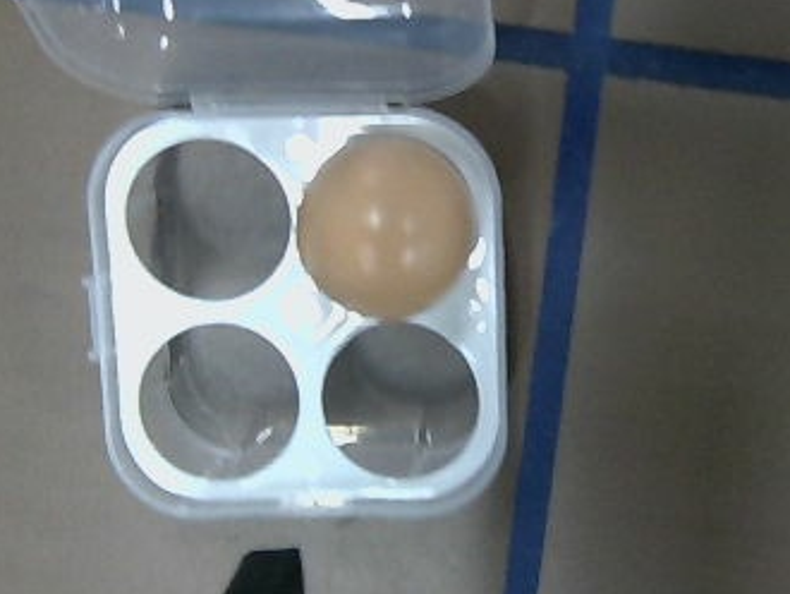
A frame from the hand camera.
The width of the egg is 40 millimeters.
The distance from the camera to the egg is 248 millimeters.
